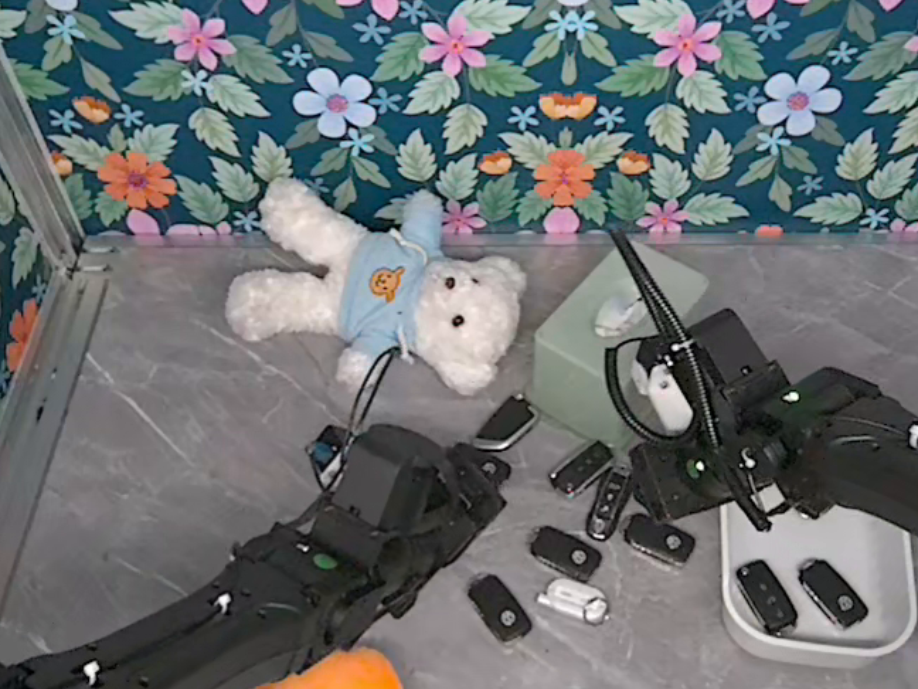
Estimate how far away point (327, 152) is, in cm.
116.4
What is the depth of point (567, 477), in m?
1.01
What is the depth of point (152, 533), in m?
0.99
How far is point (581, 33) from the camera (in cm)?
105.2
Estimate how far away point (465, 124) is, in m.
1.14
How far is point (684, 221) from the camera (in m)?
1.24
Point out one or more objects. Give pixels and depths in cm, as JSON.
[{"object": "black VW key front", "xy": [505, 620], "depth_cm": 91.9}, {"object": "black silver flip key", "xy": [514, 420], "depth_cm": 105.0}, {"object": "white key fob with tag", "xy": [590, 604], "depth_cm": 93.1}, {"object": "white teddy bear blue shirt", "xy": [398, 297], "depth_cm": 106.5}]
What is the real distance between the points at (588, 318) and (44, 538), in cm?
56.5
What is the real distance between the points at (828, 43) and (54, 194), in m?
0.87
